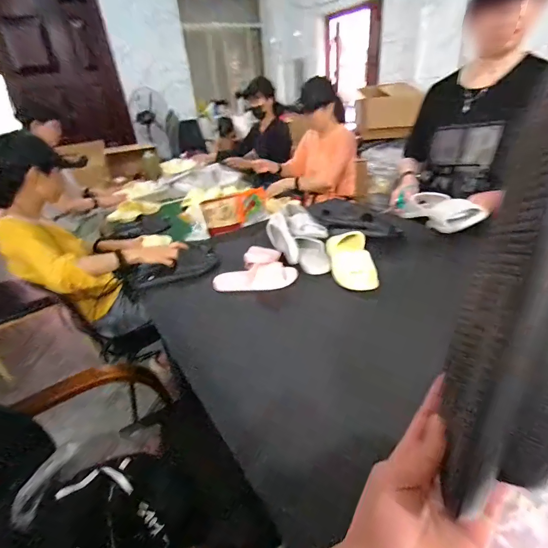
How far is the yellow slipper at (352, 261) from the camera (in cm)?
98.6
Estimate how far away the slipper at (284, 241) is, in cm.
108.9
